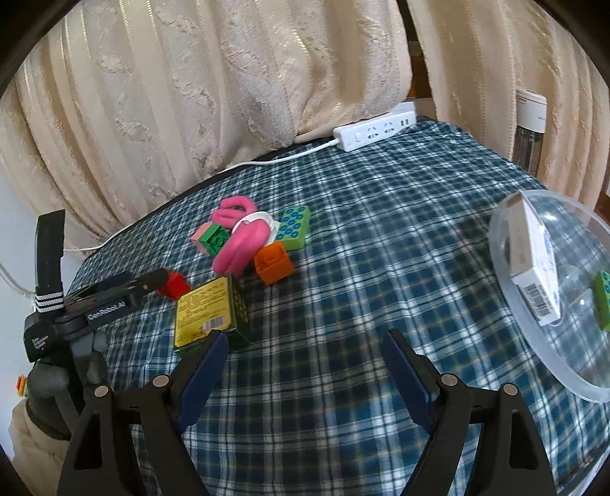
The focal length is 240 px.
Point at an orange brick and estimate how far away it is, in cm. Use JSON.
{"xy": [274, 266], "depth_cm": 21.2}
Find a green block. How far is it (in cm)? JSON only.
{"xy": [295, 218], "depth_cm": 26.5}
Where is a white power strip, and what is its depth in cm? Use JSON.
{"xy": [352, 136], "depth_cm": 36.9}
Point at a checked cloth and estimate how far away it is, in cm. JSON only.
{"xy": [305, 412], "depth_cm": 14.0}
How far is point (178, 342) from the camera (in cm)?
17.2
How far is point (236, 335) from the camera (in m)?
0.173
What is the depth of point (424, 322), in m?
0.157
